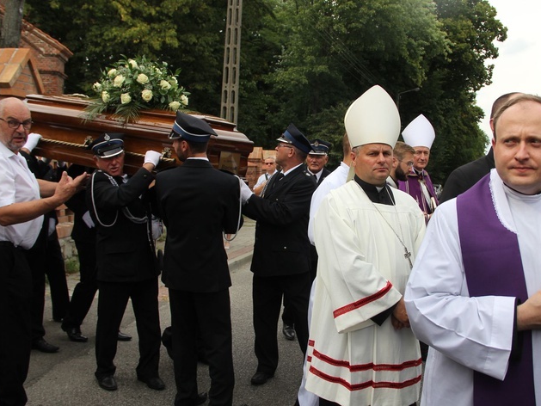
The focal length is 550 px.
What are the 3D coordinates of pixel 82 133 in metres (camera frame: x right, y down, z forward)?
(-1.53, -0.56, 4.50)

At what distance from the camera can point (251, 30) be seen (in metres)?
29.1

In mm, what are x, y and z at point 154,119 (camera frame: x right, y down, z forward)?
(-929, -665, 4419)

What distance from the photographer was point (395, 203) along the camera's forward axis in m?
3.06

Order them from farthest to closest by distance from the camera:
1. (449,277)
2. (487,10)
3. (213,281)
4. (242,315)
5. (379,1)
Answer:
(487,10), (379,1), (242,315), (213,281), (449,277)

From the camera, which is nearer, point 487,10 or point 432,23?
point 432,23

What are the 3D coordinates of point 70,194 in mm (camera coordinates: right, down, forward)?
(-1341, -55, 3723)

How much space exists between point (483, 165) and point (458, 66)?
31916 mm

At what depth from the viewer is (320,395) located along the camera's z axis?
2852 mm

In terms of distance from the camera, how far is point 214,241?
12.8 ft

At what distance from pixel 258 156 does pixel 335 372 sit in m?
12.9

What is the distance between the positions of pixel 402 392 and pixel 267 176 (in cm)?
672

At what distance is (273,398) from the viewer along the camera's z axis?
13.8 ft

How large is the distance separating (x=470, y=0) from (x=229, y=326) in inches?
1355

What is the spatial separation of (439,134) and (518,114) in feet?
102

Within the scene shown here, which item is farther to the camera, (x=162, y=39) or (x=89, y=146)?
(x=162, y=39)

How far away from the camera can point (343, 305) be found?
8.98 ft

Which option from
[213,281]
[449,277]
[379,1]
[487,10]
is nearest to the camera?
[449,277]

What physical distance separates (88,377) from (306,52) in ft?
81.5

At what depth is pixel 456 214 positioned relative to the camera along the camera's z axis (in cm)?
215

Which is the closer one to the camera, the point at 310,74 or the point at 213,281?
the point at 213,281

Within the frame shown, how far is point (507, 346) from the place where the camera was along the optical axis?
6.39 ft

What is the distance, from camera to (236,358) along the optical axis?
5.03 meters
